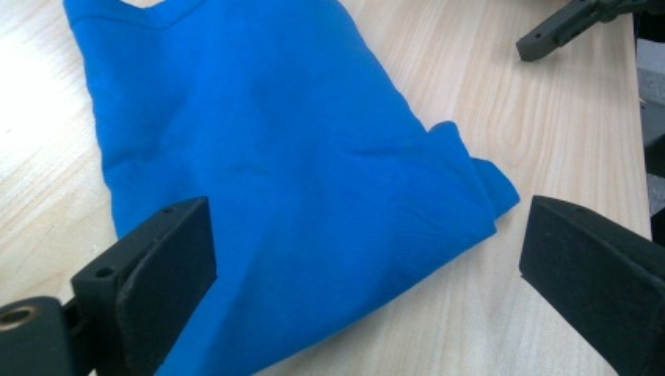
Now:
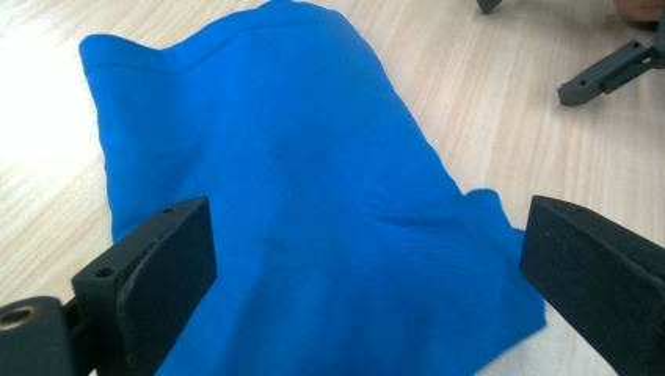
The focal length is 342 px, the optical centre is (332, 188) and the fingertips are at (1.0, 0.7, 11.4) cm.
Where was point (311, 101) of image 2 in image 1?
[288, 51]
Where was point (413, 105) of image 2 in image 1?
[384, 60]
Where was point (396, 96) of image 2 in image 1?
[367, 49]
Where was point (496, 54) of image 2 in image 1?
[463, 16]
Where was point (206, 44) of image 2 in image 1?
[188, 3]
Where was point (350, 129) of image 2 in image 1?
[324, 76]
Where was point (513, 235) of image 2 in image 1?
[471, 164]
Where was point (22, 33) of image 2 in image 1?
out of view
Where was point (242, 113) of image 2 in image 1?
[222, 62]
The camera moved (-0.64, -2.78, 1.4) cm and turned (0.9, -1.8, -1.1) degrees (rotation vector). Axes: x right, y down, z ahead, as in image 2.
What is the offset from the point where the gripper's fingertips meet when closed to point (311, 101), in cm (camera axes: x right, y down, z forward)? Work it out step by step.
In image 1: (288, 51)
Lens distortion: small
Without the rotation = (288, 51) rotated by (-0.9, 1.8, 1.1) degrees = (302, 57)
Parallax in y = 57 - 101 = -44 px
Pixels from centre = 57 - 188 = -131 px
Depth = (focal length × move down - pixels from centre × move ahead) / parallax = (342 × (-2.78) - (-131) × 1.4) / (-44) = (-950.76 - (-183.4)) / (-44) = -767.36 / (-44) = 17.4 cm
Right of the camera = (x - centre x) × depth / focal length = (311 - 332) × 17.4 / 342 = -1.1 cm
Down from the camera = (y - centre y) × depth / focal length = (101 - 188) × 17.4 / 342 = -4.4 cm
Offset = (right, down, depth) - fingertips = (-1.1, -4.4, 17.4) - (1.0, 0.7, 11.4) = (-2.1, -5.1, 6.0) cm
Would closing now pinch that exact spot? no
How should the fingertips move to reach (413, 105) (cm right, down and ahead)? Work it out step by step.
In image 1: (384, 60)
Lens distortion: small
Without the rotation = (384, 60) rotated by (-0.9, 1.8, 1.1) degrees = (397, 67)
Parallax in y = 67 - 105 = -38 px
Pixels from centre = 67 - 188 = -121 px
Depth = (focal length × move down - pixels from centre × move ahead) / parallax = (342 × (-2.78) - (-121) × 1.4) / (-38) = (-950.76 - (-169.4)) / (-38) = -781.36 / (-38) = 20.6 cm
Right of the camera = (x - centre x) × depth / focal length = (413 - 332) × 20.6 / 342 = 4.9 cm
Down from the camera = (y - centre y) × depth / focal length = (105 - 188) × 20.6 / 342 = -5.0 cm
Offset = (right, down, depth) - fingertips = (4.9, -5.0, 20.6) - (1.0, 0.7, 11.4) = (3.9, -5.7, 9.2) cm
Would closing now pinch that exact spot? no
